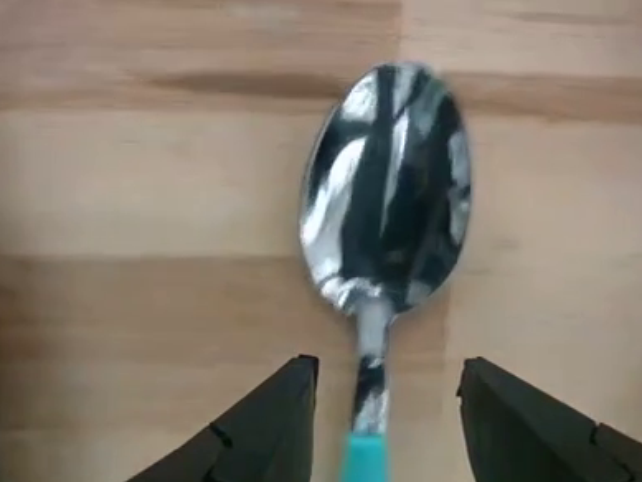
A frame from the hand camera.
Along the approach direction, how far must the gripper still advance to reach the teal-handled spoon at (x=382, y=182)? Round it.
Around 0.02 m.

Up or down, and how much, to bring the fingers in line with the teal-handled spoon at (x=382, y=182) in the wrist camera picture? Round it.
Up: 0.04 m.

